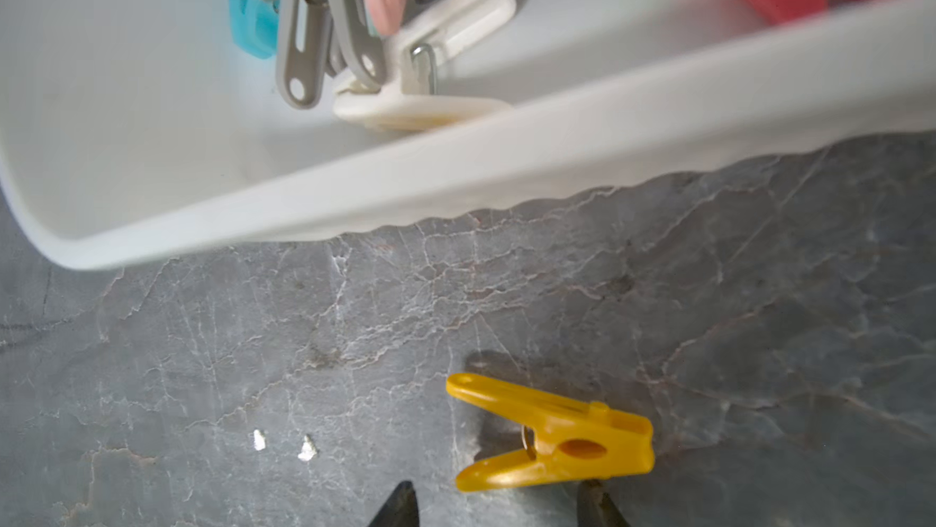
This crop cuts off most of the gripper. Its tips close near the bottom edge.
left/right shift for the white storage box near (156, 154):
left 9.6cm
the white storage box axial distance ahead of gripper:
4.4cm
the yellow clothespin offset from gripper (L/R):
right 2.5cm
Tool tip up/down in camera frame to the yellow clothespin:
up
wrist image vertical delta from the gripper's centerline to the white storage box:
up 7.7cm
